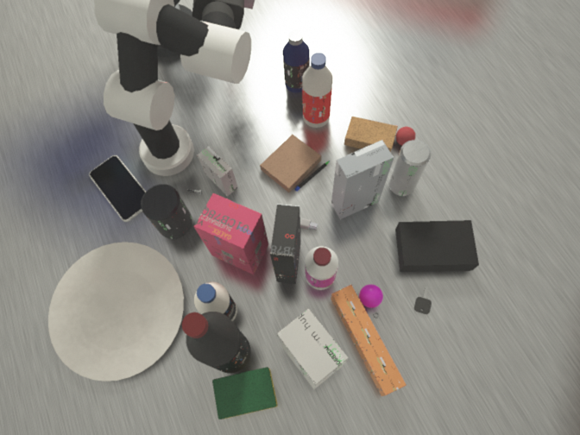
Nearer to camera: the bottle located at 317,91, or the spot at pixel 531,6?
The bottle located at 317,91
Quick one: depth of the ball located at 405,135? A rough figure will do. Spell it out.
Ninety-seven centimetres
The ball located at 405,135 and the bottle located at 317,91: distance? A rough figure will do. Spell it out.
Twenty centimetres
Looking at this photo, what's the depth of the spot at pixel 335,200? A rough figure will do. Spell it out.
Ninety-one centimetres
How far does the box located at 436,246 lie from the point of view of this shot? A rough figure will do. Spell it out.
Eighty-seven centimetres
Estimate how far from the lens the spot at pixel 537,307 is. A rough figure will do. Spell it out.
Eighty-seven centimetres
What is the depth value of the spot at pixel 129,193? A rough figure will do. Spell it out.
Ninety-seven centimetres
